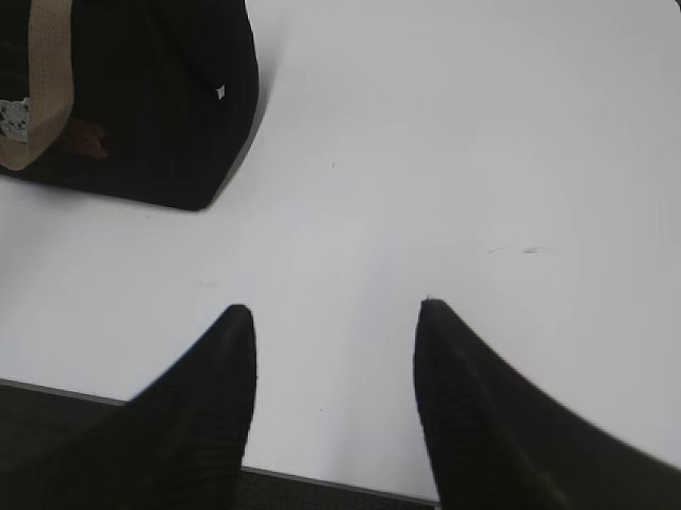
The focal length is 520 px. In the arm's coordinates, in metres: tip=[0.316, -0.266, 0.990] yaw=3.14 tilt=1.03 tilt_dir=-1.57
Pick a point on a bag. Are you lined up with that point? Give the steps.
Bag: pixel (161, 106)
Going straight down, the gripper lands at: (337, 497)
Gap right in the picture: about -0.115 m
Gap up in the picture: about 0.229 m
Picture right, in the arm's axes = (cos(yaw), sin(yaw)) = (cos(3.14), sin(3.14)) = (-1.000, 0.002)
Picture up, in the arm's axes = (-sin(yaw), cos(yaw)) = (-0.002, -1.000)
Move = gap right * picture right + gap up * picture up = -0.115 * (-1.000, 0.002) + 0.229 * (-0.002, -1.000) = (0.115, -0.229) m
Goal = tip + move = (0.316, -0.266) + (0.115, -0.229) = (0.431, -0.495) m
Length of the move = sqrt(0.115^2 + (-0.229)^2) = 0.256 m
Lined up (within 0.02 m)? 0.256 >= 0.02, so no
